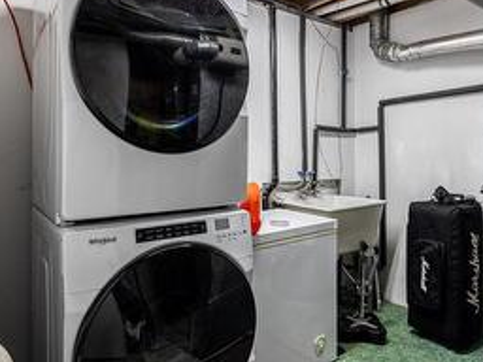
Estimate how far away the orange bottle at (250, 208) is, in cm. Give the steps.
Endpoints: (251, 182), (251, 234)
True size: about 27.2 cm
Size in pixels = 234 - 182 = 52 px
Focal length: about 380 px
Depth = focal length * true size / size in pixels = 380 * 27.2 / 52 = 198.8 cm
